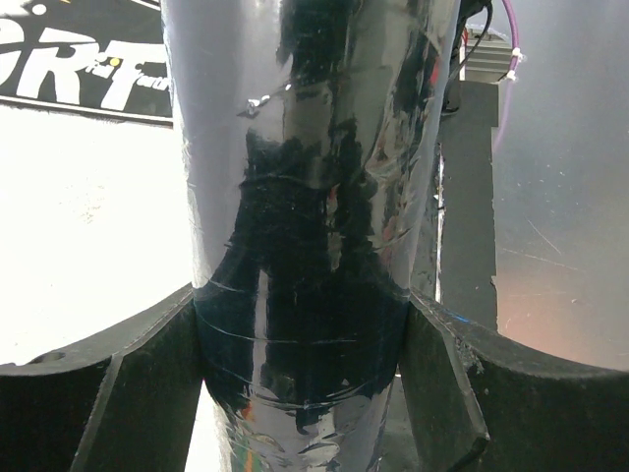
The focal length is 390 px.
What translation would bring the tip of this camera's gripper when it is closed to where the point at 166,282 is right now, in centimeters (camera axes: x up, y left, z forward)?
(-2.5, 13.8, 23.4)

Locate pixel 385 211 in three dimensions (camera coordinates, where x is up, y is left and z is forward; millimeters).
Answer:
(6, -18, 88)

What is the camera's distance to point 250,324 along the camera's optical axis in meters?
0.096

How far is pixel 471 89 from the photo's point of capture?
0.459 meters

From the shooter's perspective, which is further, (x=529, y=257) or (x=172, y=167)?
(x=172, y=167)

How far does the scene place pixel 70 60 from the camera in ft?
1.574

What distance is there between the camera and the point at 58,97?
1.527ft

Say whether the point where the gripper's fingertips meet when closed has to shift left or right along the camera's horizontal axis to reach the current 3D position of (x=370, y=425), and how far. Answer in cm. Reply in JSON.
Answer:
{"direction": "right", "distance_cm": 2.1}

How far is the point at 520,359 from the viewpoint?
7.4 cm

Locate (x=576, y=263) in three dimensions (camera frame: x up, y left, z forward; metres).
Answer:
(-0.023, -0.264, 0.374)

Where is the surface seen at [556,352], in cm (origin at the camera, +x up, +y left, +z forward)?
(-10.2, -22.5, 34.3)

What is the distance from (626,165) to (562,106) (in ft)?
0.311

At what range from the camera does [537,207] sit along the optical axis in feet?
1.305

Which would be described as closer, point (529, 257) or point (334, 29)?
point (334, 29)

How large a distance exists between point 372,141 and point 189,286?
83 mm

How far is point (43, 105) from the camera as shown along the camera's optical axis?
468mm

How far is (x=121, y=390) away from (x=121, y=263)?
0.356 m

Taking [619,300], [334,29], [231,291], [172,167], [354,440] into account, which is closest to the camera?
[334,29]

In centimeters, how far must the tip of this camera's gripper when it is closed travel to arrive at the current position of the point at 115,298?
30.1

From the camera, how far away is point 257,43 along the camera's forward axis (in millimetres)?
71

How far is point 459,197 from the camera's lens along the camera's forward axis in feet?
1.330

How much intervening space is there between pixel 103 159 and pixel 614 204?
561mm

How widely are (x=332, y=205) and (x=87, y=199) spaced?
425mm

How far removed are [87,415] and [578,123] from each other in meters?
0.535

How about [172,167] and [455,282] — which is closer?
[455,282]

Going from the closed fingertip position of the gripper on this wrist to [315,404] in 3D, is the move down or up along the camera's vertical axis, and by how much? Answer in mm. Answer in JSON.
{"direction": "down", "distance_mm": 27}

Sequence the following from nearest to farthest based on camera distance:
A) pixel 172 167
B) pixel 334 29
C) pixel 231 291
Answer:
1. pixel 334 29
2. pixel 231 291
3. pixel 172 167
